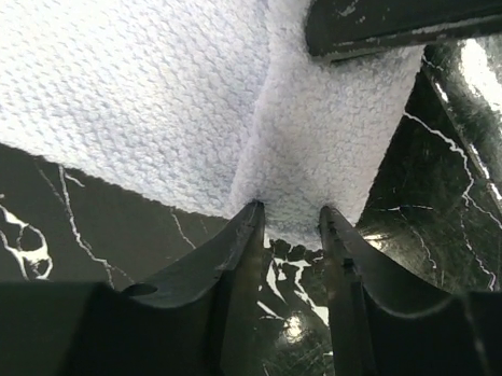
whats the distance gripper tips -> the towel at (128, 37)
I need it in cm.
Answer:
About 8.5cm straight-line.
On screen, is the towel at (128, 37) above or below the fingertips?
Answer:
In the shot, the towel at (128, 37) is above the fingertips.
